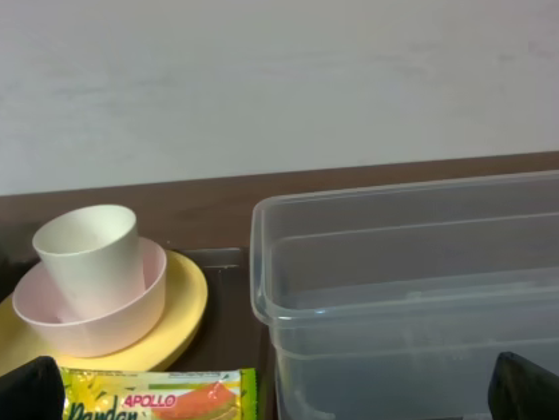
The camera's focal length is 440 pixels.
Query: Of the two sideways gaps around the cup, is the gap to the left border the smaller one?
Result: yes
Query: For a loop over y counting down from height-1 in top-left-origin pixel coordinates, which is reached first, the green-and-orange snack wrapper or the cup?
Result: the green-and-orange snack wrapper
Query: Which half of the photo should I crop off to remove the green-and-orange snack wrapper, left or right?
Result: left
